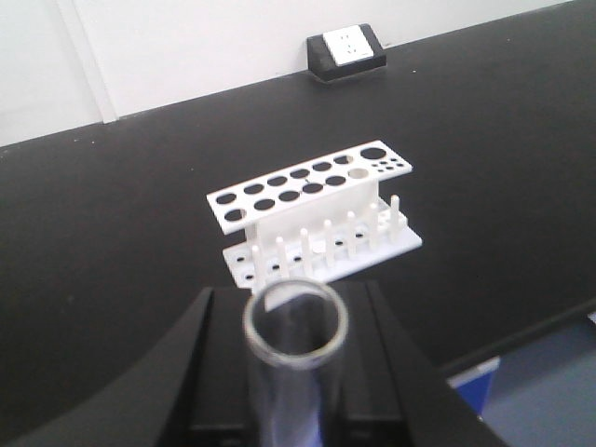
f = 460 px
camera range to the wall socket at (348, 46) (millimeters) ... 966
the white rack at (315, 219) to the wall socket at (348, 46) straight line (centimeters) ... 58
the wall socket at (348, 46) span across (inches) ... 3
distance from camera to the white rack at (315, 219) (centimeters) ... 51
